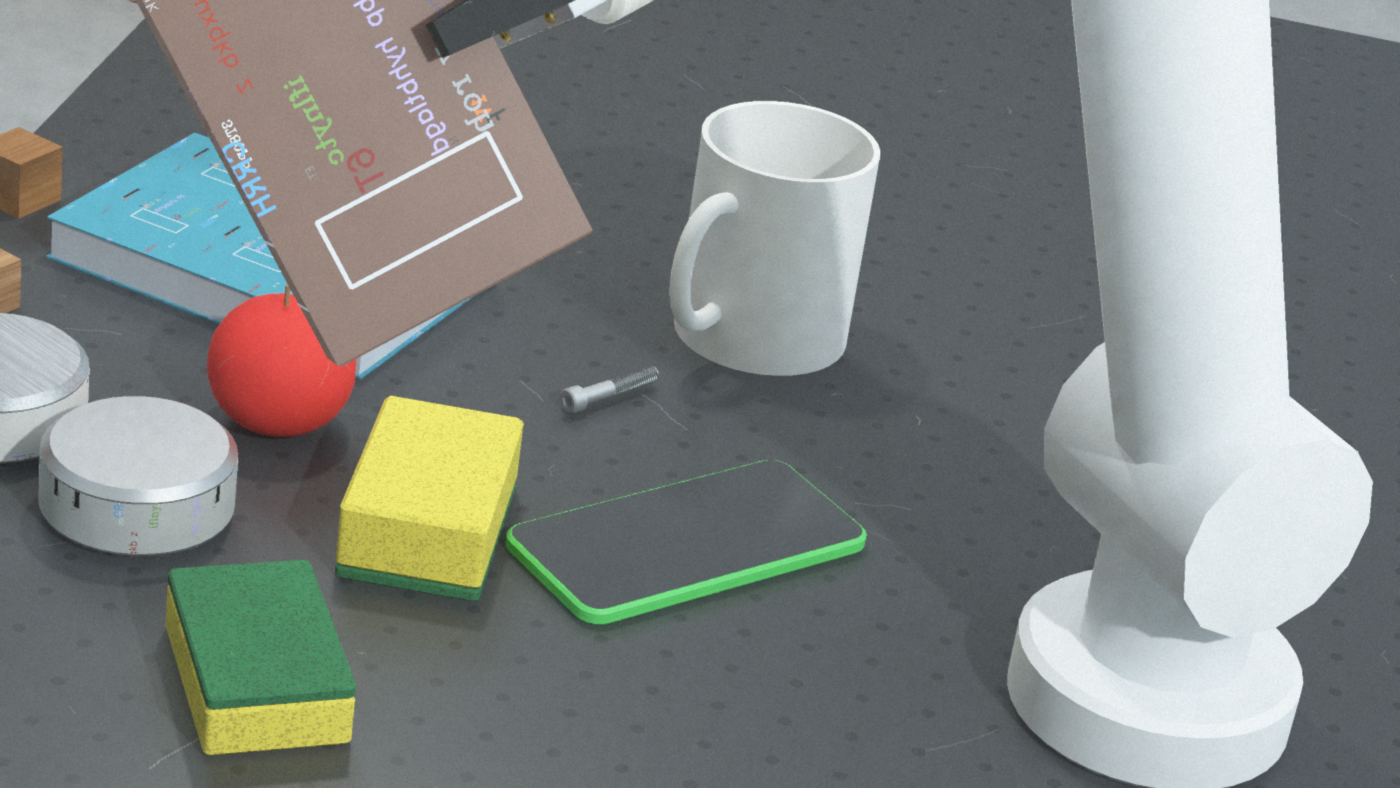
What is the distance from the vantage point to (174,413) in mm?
1373

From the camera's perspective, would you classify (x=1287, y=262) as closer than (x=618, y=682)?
No

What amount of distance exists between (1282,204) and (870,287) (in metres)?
0.298

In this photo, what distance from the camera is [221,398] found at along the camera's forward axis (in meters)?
1.412

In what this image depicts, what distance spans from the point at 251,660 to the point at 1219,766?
39.8 centimetres

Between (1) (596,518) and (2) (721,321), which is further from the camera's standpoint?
(2) (721,321)

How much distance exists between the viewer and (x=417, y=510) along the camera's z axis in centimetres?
132.7

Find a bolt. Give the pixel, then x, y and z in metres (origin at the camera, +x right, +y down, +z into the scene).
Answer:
[605,389], at (-0.045, -0.002, 1.494)

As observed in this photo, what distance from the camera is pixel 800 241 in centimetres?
150.7

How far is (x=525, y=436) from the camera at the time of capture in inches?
57.61

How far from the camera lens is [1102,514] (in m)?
1.269

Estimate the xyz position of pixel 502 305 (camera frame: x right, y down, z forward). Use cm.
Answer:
(-10.0, -4.5, 157.0)

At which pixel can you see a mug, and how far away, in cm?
(774, 237), 150.6 cm

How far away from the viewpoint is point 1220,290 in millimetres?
1174

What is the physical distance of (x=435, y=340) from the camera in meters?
1.530

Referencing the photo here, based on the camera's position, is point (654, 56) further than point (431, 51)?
Yes

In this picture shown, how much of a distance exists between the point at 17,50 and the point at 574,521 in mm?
1921

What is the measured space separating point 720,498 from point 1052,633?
0.607 ft

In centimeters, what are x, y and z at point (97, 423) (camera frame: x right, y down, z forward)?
(-26.4, 1.3, 135.8)
